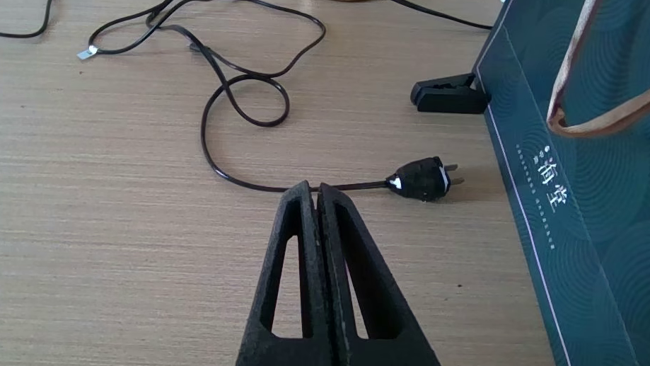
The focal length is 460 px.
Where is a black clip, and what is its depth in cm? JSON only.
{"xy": [447, 93], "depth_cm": 42.0}
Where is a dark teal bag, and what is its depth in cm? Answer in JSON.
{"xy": [621, 170], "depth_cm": 25.8}
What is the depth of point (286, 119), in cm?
41.4
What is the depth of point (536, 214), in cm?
34.2
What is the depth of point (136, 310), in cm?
30.6
